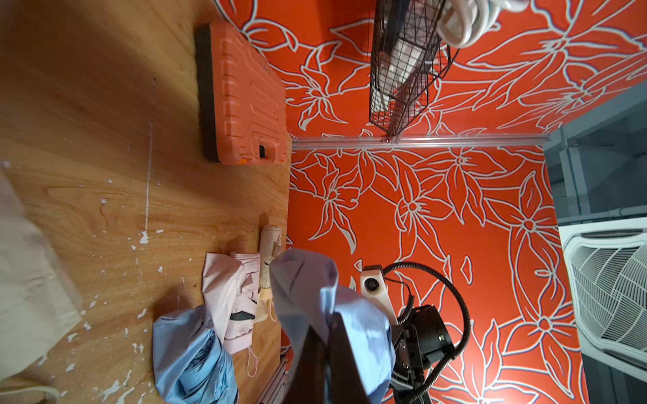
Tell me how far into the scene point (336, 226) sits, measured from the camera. 86.2 centimetres
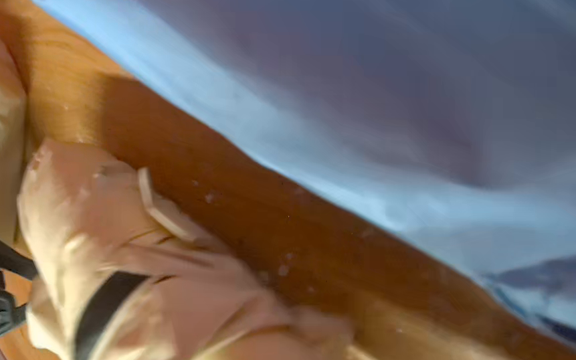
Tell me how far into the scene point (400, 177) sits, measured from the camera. 9.2 centimetres
